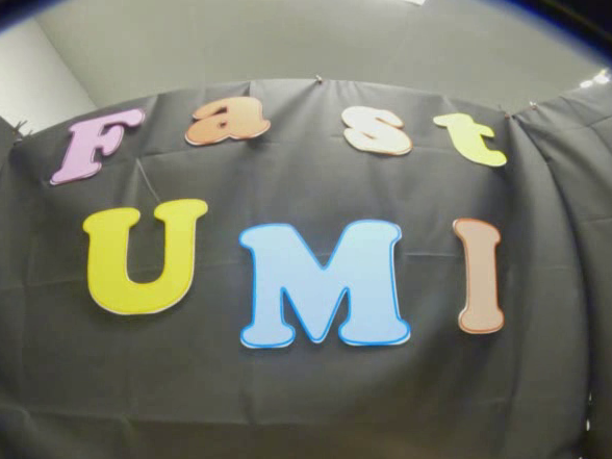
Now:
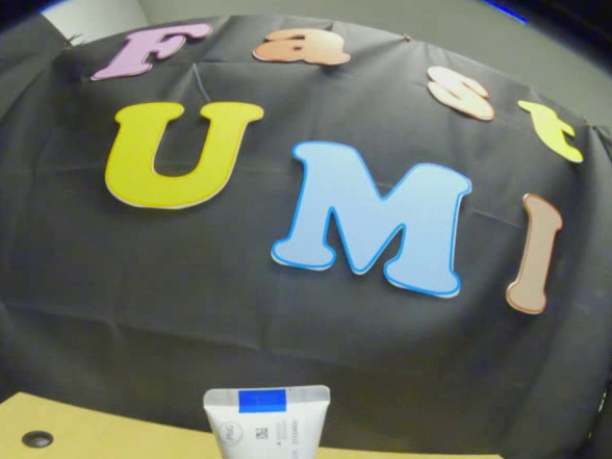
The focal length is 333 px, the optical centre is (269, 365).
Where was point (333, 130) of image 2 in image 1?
[270, 208]
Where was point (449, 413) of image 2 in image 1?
[436, 442]
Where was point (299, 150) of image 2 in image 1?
[244, 238]
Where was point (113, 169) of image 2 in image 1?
[94, 280]
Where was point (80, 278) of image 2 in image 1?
[88, 381]
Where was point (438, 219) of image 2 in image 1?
[376, 274]
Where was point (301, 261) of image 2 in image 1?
[267, 342]
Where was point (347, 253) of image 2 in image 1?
[303, 326]
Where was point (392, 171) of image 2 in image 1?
[328, 237]
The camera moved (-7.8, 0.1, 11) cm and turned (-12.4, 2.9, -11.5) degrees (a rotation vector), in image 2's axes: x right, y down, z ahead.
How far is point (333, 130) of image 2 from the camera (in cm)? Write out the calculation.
Match in image 1: (270, 208)
Lens distortion: too large to triangulate
Depth ≈ 52.5 cm
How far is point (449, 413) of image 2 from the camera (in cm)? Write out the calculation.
Match in image 1: (436, 442)
Lens distortion: too large to triangulate
Depth ≈ 70.8 cm
